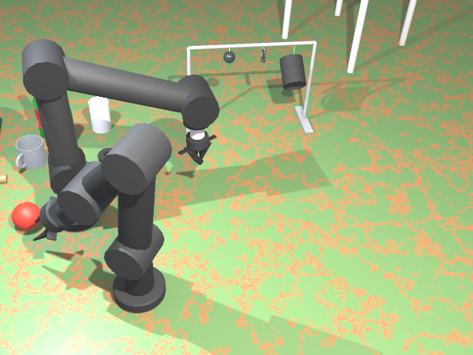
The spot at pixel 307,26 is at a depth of 2.6 m.
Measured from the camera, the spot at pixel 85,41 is 2.4 m away.
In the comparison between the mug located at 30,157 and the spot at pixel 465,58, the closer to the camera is the mug located at 30,157.
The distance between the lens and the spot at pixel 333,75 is 2.3 m.
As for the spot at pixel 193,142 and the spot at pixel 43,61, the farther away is the spot at pixel 193,142.
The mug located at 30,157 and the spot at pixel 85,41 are 0.9 m apart.
